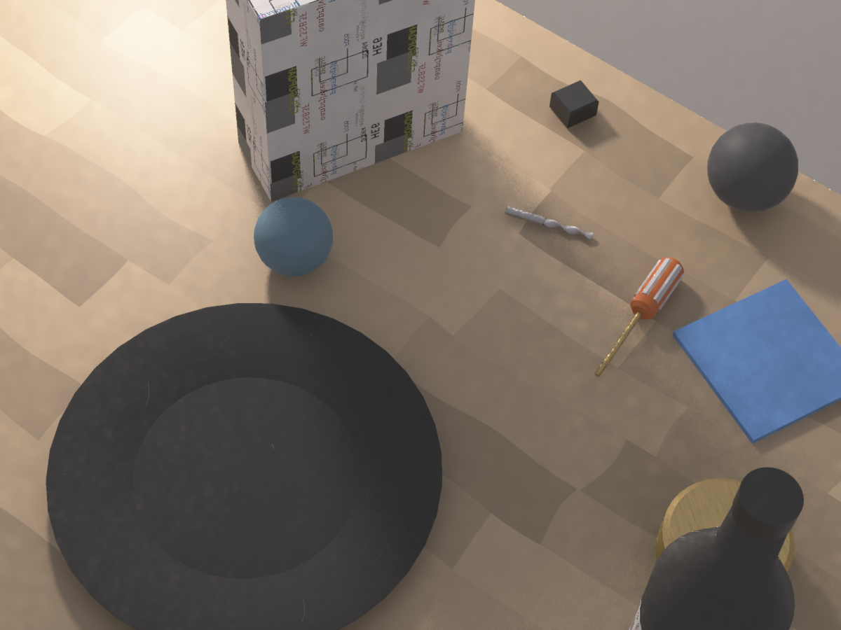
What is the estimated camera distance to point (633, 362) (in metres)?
1.133

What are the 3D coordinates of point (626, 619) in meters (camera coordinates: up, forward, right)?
(-0.195, 1.027, 0.132)

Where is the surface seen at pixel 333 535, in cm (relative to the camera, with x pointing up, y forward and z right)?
(-14.5, 104.6, -5.7)

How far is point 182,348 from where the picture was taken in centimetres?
111.1

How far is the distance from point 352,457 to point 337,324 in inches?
3.97

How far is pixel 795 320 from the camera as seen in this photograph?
1151 mm

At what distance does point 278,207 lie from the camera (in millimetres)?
1127

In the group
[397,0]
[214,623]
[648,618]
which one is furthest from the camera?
[397,0]

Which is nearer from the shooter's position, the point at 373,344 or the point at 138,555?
the point at 138,555

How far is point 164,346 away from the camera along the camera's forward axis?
1110 millimetres

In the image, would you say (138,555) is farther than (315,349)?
No

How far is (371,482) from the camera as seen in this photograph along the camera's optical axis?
1.066 m

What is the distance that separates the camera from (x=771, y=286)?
1.167 metres

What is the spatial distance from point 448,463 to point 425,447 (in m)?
0.022

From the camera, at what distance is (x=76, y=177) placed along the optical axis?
47.33 inches

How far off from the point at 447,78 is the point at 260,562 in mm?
384

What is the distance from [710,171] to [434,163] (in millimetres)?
208
